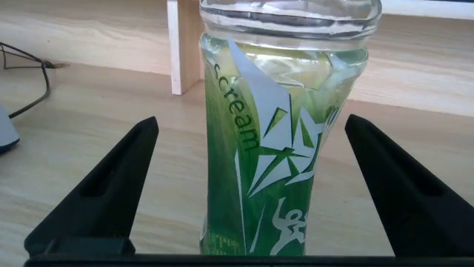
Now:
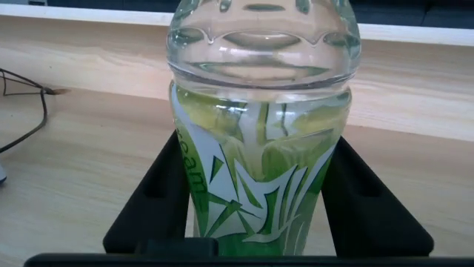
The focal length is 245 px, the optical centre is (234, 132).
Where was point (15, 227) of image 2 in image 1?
[35, 179]
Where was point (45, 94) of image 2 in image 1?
[46, 68]
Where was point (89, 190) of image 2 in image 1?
[97, 151]
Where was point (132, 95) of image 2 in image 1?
[131, 69]
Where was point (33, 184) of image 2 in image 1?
[45, 145]
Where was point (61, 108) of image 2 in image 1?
[62, 81]
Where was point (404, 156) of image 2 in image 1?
[389, 125]
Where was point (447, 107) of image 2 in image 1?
[432, 80]
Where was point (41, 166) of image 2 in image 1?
[50, 131]
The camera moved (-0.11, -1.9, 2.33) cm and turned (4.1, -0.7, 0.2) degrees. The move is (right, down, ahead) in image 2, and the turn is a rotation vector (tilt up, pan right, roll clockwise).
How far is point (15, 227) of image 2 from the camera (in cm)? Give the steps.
Match in image 1: (35, 179)
Lens distortion: small
Corrected for the turn = (35, 179) rotated by (-4.1, 0.7, -0.2) degrees = (37, 198)
Shift in y = 198 - 227 = -29 px
Pixels from centre = 198 - 132 = 66 px
Depth = (focal length · move down - pixels from centre · move ahead) / shift = (245 · (-1.9) - 66 · 2.33) / (-29) = (-465.5 - 153.78) / (-29) = -619.28 / (-29) = 21.4 cm
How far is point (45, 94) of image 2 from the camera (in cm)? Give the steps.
Match in image 1: (46, 68)
Lens distortion: small
Corrected for the turn = (46, 68) rotated by (-4.1, 0.7, -0.2) degrees = (53, 88)
Shift in x = 53 - 45 = 8 px, too small to triangulate
Depth ≈ 53.3 cm
